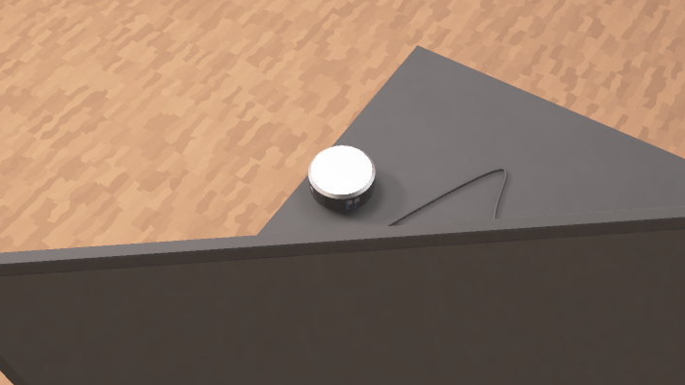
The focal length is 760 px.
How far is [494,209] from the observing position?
37.55 inches

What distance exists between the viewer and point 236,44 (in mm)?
2025

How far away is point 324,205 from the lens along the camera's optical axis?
959 mm

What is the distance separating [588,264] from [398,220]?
0.555 meters

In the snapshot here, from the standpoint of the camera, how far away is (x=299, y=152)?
1.804 metres

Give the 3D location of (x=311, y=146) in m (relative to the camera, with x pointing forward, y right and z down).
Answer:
(1.814, -0.074, -0.109)

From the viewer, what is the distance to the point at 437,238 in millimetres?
367

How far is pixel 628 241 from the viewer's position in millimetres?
380

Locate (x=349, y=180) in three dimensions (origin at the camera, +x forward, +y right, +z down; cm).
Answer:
(94.7, 0.8, -1.5)

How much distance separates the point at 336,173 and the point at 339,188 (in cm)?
2.3

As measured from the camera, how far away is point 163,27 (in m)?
2.071

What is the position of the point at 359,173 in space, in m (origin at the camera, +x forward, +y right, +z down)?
(0.953, 0.022, -0.024)

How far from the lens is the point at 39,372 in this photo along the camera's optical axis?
45.9 cm

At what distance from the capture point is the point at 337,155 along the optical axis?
0.971 metres

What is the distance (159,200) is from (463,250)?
4.711 feet
